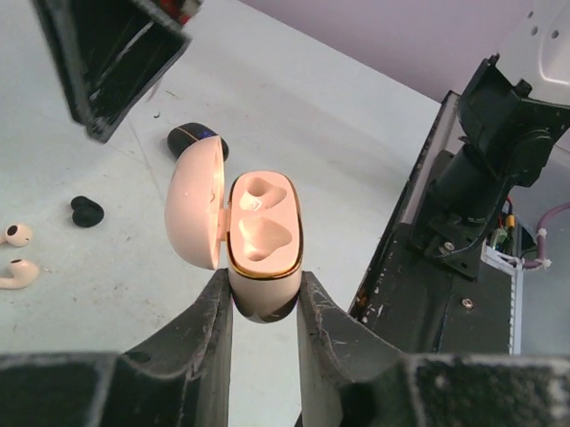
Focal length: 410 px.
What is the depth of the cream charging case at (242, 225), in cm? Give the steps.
Real span ≈ 5.0 cm
Edges: (176, 163), (300, 279)
Apparent span = sqrt((300 - 176)^2 + (279 - 163)^2) = 170 px
Distance = focal length * real span / apparent span = 410 * 5.0 / 170 = 12.1 cm
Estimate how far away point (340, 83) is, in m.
0.585
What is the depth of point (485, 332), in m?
0.339
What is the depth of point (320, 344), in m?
0.084
